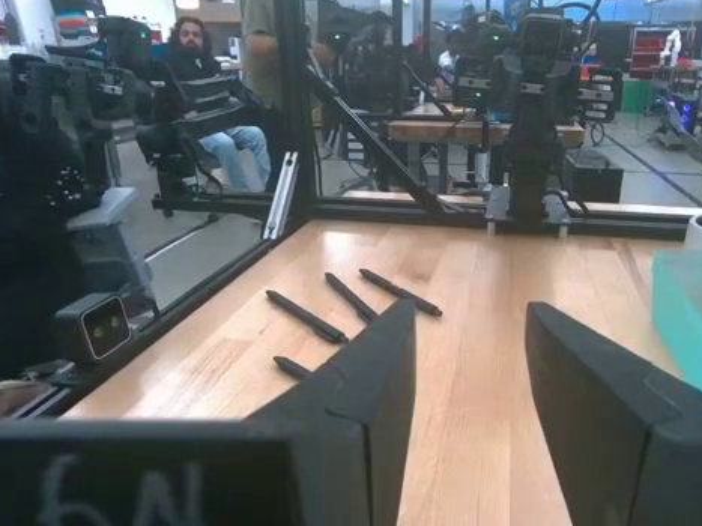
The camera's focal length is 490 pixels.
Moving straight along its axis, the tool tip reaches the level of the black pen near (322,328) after 12 inches.
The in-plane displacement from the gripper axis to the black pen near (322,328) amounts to 4 inches to the left and 7 inches down.
